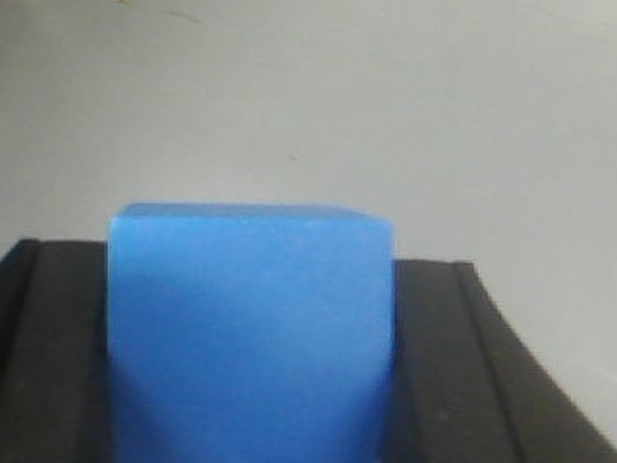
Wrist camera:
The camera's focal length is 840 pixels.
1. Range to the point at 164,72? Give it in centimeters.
137.3
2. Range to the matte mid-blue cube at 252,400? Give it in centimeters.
12.6
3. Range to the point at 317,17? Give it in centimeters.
146.5
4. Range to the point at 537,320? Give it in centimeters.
118.5
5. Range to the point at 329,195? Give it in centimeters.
127.1
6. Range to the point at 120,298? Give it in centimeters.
11.4
